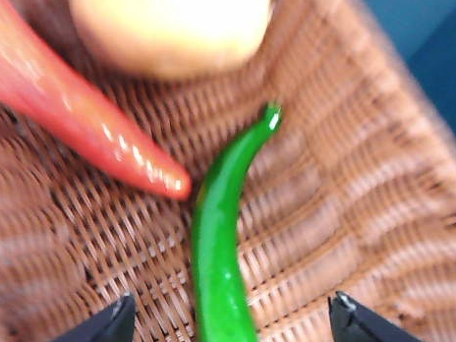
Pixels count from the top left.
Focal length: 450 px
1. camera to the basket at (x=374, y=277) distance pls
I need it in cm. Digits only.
23.1
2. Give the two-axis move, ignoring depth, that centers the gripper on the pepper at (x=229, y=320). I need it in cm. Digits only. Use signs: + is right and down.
[-0.2, +4.1]
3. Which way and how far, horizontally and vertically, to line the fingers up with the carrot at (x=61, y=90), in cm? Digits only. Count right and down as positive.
[-7.8, -5.5]
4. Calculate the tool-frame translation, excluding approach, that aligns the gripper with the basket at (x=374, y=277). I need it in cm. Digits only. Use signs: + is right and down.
[+7.2, +3.8]
